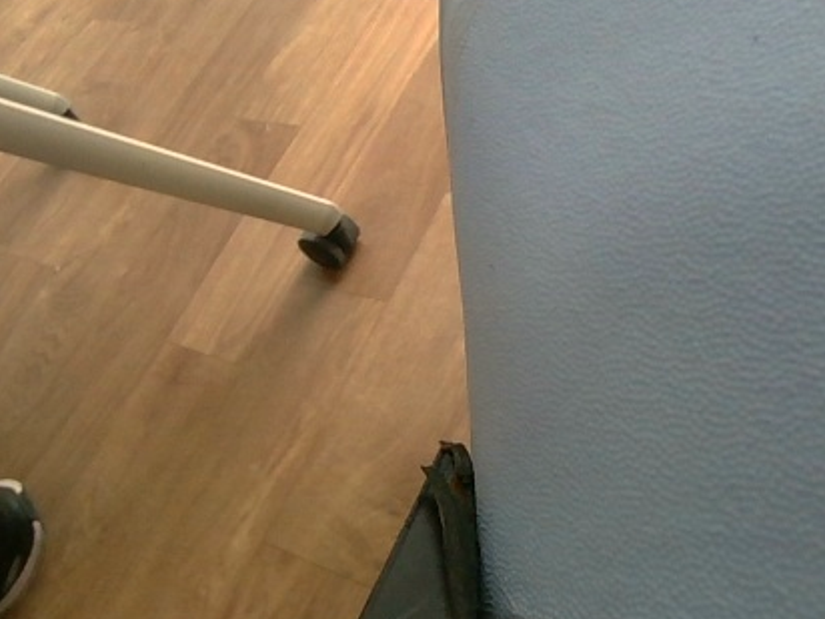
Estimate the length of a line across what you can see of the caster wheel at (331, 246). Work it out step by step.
Actual span ≈ 5.0 cm
Opposite edges: (309, 257), (358, 234)
Apparent span = √((358 - 309)² + (257 - 234)²) = 54 px
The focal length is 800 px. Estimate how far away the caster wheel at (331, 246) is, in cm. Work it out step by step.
Depth = focal length · actual span / apparent span = 800 · 5.0 / 54 = 74.1 cm
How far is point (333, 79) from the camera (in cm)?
92.2
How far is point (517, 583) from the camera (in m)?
0.072
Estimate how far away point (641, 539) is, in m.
0.062
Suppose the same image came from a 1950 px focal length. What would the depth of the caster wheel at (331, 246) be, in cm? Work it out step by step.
Depth = focal length · actual span / apparent span = 1950 · 5.0 / 54 = 180.6 cm
